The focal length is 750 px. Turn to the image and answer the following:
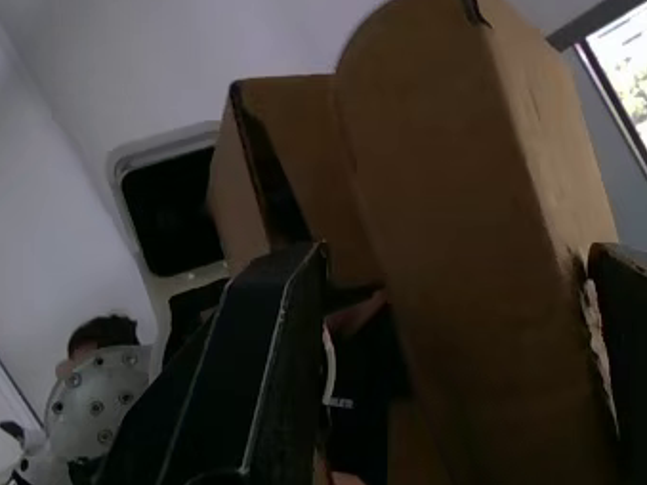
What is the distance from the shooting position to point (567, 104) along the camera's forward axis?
121 millimetres

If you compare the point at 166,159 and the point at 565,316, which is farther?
the point at 166,159

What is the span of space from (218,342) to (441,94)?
0.131 ft

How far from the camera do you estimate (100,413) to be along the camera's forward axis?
0.333 metres

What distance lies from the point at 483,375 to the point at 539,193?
23mm

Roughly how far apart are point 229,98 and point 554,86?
0.170 ft

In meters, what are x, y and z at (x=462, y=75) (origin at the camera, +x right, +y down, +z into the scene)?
(0.017, -0.020, 0.089)

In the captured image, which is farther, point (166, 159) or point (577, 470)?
point (166, 159)

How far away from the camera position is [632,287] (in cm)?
8.1

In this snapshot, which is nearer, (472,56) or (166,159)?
(472,56)

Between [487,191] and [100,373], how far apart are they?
0.922 feet

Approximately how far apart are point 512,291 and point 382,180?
0.069ft

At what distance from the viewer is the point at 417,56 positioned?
0.296ft

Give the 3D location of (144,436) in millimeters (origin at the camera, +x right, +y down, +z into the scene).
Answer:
(-15, 16, 67)

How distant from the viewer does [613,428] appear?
3.31 inches

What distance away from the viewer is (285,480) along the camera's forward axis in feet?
0.238

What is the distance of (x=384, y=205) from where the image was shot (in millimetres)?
95

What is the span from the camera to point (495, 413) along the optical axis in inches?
3.53

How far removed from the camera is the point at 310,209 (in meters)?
0.118

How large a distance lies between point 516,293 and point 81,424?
0.931 feet

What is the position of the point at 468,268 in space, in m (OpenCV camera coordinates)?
(0.018, 0.003, 0.092)
